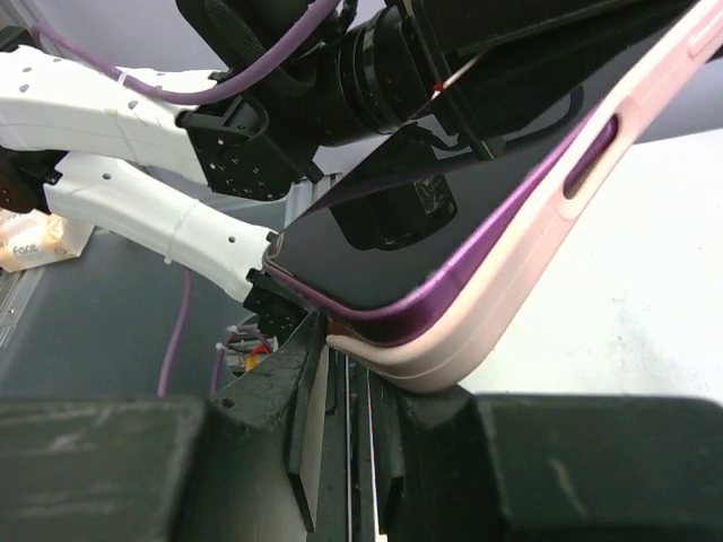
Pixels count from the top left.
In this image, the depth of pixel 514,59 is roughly 12.6 centimetres.
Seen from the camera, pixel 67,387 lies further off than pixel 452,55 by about 42.5 centimetres.
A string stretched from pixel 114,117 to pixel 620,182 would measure 58.8 centimetres.
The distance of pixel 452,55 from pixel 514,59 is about 2.4 centimetres.
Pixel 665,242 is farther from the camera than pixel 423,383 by 44.2 centimetres.
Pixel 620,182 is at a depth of 58.5 centimetres.
